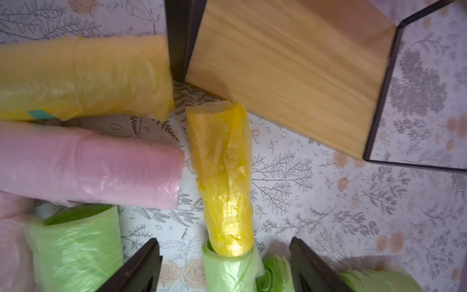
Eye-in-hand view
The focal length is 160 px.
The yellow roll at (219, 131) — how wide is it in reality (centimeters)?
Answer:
roughly 5.1 cm
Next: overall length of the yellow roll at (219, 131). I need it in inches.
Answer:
roughly 5.4 in
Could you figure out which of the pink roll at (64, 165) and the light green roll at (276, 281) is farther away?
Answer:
the light green roll
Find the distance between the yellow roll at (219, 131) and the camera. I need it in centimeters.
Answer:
roughly 14.0 cm
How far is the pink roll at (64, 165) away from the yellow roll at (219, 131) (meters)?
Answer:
roughly 0.118 m
